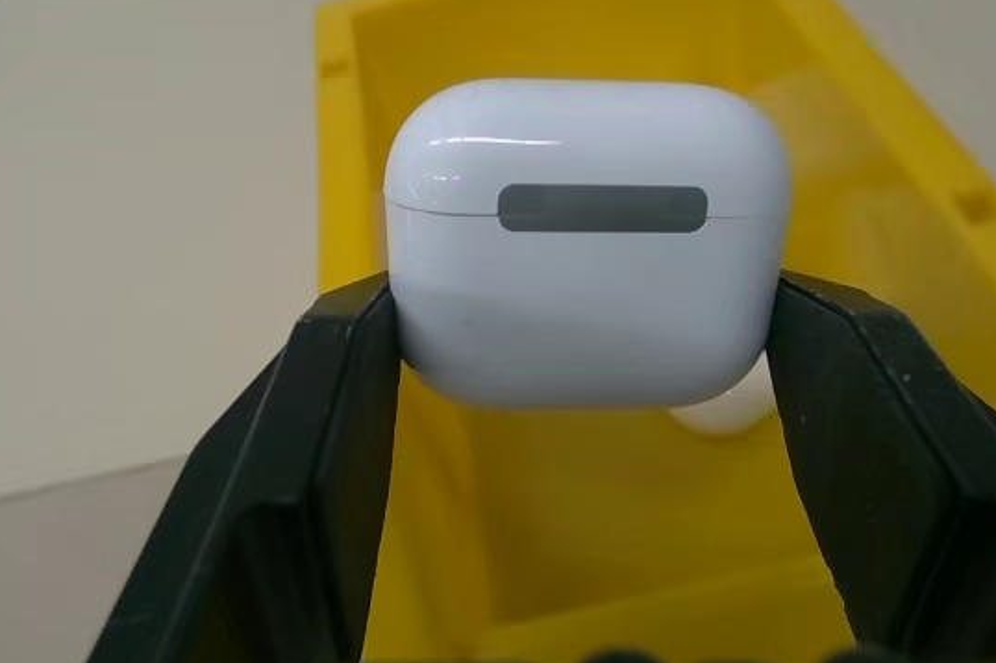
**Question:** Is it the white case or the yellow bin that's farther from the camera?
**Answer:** The yellow bin.

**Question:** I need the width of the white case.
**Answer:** 48 mm.

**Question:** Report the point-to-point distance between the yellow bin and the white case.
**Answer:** 68 mm.

